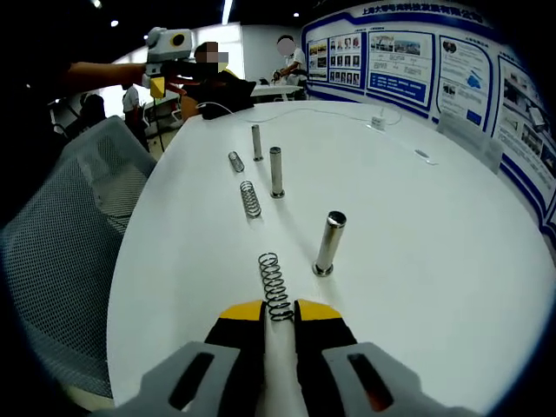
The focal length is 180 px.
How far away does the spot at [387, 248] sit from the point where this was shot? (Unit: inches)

Maybe 6.0 in.

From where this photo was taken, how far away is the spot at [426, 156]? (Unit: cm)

32.8 cm, roughly.

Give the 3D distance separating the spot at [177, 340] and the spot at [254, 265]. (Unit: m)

I get 0.090 m.

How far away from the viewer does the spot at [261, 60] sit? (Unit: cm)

That's 325.0 cm.

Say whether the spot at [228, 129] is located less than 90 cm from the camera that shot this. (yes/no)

yes

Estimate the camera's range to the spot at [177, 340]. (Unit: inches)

Roughly 3.7 in from the viewpoint.

